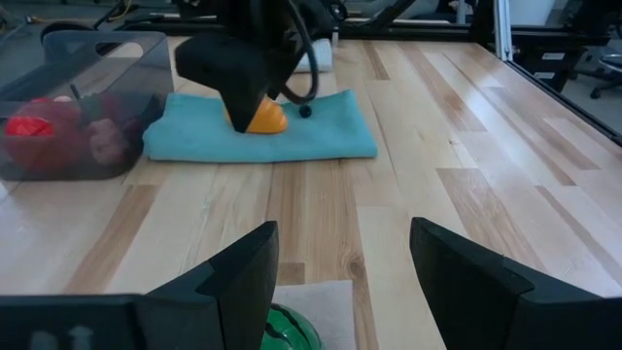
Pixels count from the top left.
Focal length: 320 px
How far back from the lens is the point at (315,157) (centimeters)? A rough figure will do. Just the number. 32
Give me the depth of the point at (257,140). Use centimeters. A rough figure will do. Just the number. 34
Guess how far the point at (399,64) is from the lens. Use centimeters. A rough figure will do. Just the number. 56
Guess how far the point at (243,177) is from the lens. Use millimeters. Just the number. 303
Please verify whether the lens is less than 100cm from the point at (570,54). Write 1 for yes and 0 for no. 1
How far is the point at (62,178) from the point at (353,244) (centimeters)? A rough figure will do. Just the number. 27
